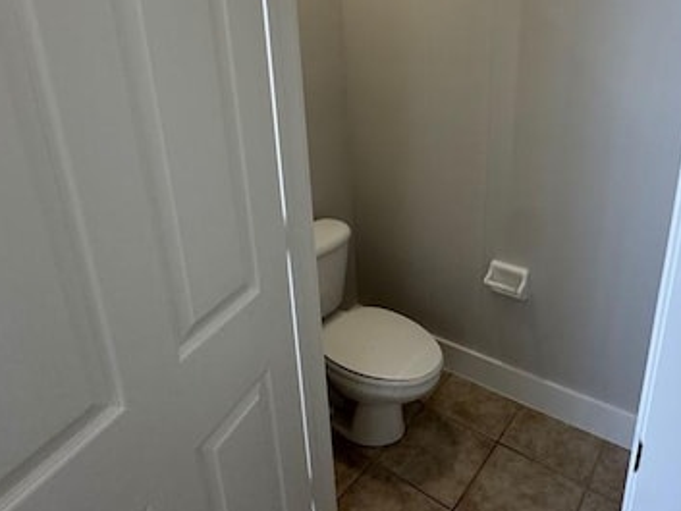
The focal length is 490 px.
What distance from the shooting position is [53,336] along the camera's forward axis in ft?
2.09

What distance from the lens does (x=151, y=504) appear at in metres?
0.85

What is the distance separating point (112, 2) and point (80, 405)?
50 centimetres

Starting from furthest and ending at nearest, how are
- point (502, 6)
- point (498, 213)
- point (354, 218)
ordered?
point (354, 218) → point (498, 213) → point (502, 6)

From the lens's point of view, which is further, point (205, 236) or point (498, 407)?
point (498, 407)

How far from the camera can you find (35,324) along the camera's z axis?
61cm

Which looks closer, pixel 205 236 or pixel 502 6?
pixel 205 236

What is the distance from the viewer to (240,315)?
943mm

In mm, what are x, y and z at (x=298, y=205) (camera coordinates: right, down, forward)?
(-83, -116, 1071)

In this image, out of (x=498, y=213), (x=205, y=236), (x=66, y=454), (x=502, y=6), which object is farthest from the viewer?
(x=498, y=213)

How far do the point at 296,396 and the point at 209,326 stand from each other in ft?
1.31

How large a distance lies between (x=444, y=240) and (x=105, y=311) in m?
1.45

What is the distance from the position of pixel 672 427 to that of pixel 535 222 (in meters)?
1.11

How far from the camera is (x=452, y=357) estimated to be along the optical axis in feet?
7.11

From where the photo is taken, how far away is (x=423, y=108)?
1749 millimetres

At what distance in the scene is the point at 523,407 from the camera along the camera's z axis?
1.99 metres

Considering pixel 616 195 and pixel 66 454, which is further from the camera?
pixel 616 195

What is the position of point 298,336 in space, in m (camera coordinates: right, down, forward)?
(-0.08, 0.17, 1.18)

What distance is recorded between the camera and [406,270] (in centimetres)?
215

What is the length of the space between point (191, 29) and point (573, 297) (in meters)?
1.51

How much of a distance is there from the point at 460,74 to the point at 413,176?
455 millimetres

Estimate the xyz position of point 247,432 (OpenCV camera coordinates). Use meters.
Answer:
(-0.17, 0.33, 1.04)

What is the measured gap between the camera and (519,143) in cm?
157
